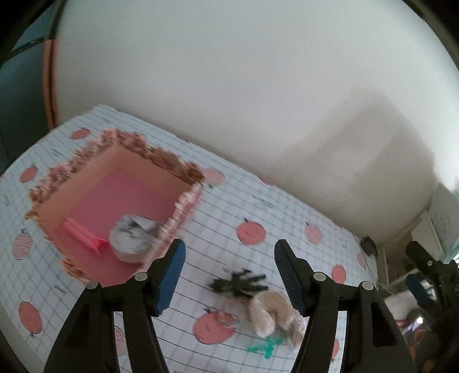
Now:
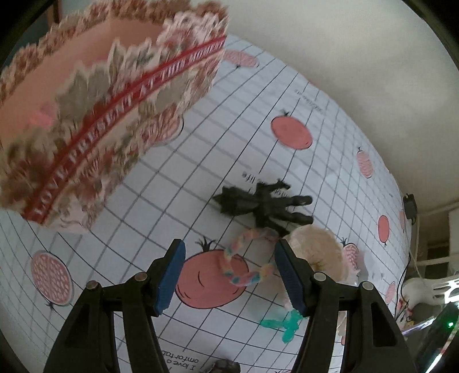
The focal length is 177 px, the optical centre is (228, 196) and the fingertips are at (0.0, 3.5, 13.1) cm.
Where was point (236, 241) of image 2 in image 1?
[224, 305]
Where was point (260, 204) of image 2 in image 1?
[234, 284]
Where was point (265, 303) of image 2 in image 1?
[248, 338]
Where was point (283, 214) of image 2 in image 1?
[249, 287]
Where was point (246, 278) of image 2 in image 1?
[233, 324]
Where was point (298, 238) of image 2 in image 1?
[259, 299]
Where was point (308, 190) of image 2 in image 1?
[265, 269]
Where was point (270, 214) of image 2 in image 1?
[241, 288]
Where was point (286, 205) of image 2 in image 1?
[250, 282]
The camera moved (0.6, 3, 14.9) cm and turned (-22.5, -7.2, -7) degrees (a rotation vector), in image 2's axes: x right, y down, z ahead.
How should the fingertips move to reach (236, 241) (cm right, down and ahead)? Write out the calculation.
Match in image 1: (224, 305)
Lens distortion: too large to triangulate
Estimated depth ≈ 17.2 cm
Right of the camera = (x − centre x) × depth / focal length = (236 − 228) × 17.2 / 177 = 0.8 cm
Down from the camera = (y − centre y) × depth / focal length = (241 − 196) × 17.2 / 177 = 4.4 cm
Offset = (right, down, depth) − fingertips = (0.8, 4.4, 17.2) − (0.0, 3.5, 13.1) = (0.8, 0.9, 4.1) cm
Between the fingers? no
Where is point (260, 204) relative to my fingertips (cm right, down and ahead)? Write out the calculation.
Match in image 1: (234, 284)
Lens distortion: too large to triangulate
Estimated depth ≈ 16.3 cm
Right of the camera = (x − centre x) × depth / focal length = (260 − 228) × 16.3 / 177 = 2.9 cm
Down from the camera = (y − centre y) × depth / focal length = (204 − 196) × 16.3 / 177 = 0.7 cm
Offset = (right, down, depth) − fingertips = (2.9, 0.7, 16.3) − (0.0, 3.5, 13.1) = (2.9, -2.8, 3.2) cm
Between the fingers? no
